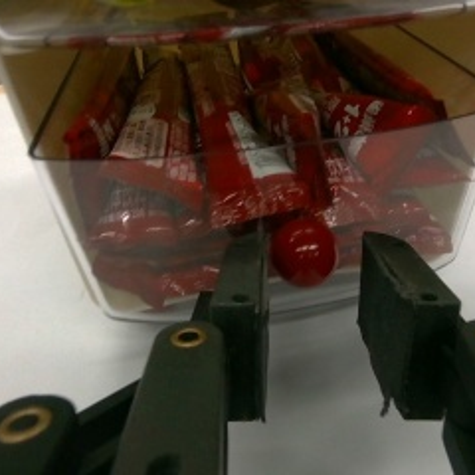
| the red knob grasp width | 15 mm |
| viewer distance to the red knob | 90 mm |
